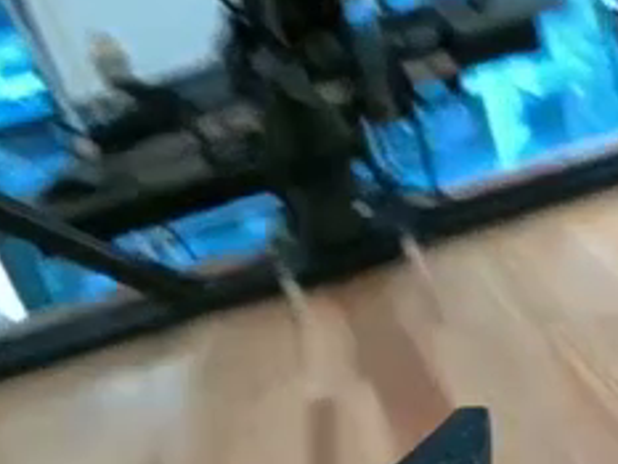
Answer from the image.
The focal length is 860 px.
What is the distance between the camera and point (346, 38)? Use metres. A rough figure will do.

0.59 metres

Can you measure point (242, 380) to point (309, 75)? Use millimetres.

214 millimetres

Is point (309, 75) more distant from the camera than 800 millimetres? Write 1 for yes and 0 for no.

0

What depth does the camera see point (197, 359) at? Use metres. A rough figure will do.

0.69 metres

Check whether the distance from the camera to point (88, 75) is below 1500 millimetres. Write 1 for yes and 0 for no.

0

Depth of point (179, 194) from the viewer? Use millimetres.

1106 millimetres

